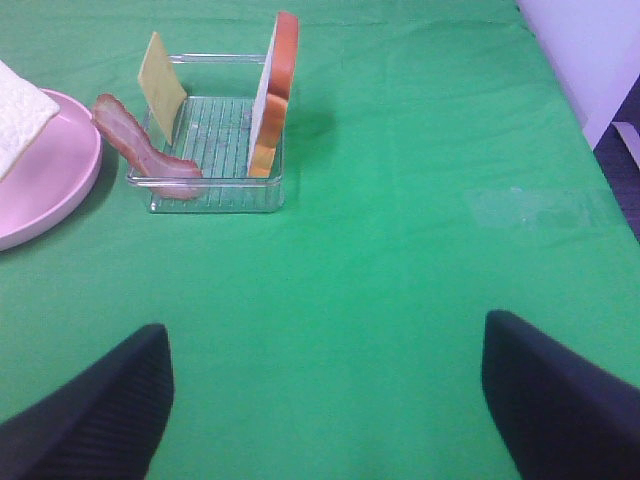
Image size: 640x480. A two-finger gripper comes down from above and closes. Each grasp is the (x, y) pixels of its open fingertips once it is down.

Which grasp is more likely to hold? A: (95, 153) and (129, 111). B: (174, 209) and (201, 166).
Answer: B

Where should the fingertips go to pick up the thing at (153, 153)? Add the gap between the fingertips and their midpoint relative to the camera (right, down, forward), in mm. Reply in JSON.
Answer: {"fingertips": [[170, 213], [196, 160]], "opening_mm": 70, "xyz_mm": [-127, -34, 468]}

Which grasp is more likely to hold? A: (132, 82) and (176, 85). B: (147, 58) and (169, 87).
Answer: A

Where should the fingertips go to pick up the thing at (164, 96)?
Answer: [[130, 79], [182, 78]]

